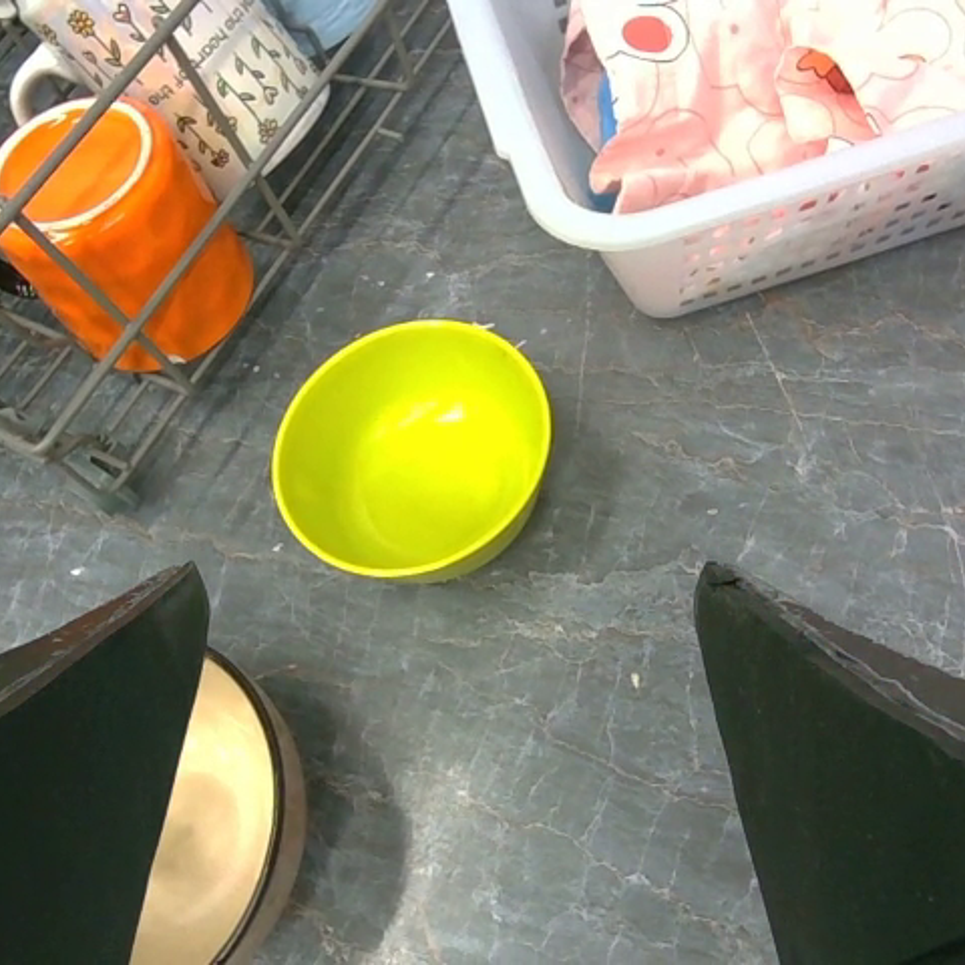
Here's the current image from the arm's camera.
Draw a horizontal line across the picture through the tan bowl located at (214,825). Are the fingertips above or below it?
above

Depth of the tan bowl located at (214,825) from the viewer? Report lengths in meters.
0.334

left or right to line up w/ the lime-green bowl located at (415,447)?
left

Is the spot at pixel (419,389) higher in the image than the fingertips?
yes

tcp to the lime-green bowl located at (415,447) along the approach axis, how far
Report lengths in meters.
0.176

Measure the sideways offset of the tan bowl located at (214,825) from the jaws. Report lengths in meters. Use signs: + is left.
0.093

